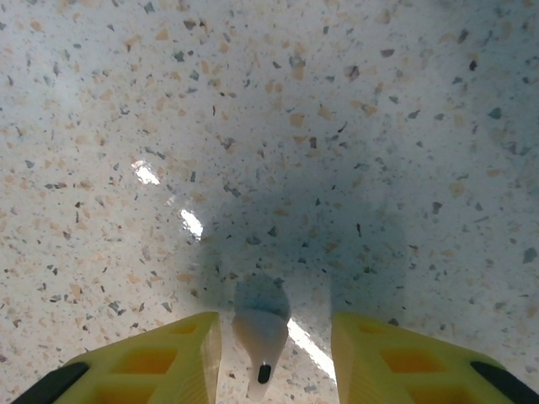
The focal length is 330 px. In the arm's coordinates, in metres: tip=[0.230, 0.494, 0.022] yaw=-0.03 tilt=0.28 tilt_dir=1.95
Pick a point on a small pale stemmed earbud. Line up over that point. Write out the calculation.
Small pale stemmed earbud: at (259, 332)
Spot straight below the gripper: (276, 325)
Gap right in the picture ≈ -0.005 m
Gap up in the picture ≈ -0.002 m
Picture right, in the arm's axes = (cos(yaw), sin(yaw)) = (cos(-0.03), sin(-0.03)) = (1.000, -0.030)
Picture up, in the arm's axes = (-sin(yaw), cos(yaw)) = (0.030, 1.000)
Move = gap right · picture right + gap up · picture up = -0.005 · (1.000, -0.030) + (-0.002) · (0.030, 1.000) = (-0.005, -0.002) m
Target = tip + move = (0.230, 0.494) + (-0.005, -0.002) = (0.225, 0.492) m
Distance to move = √((-0.005)² + (-0.002)²) = 0.005 m
Lined up to begin with (within 0.02 m)? 0.005 < 0.02, so yes
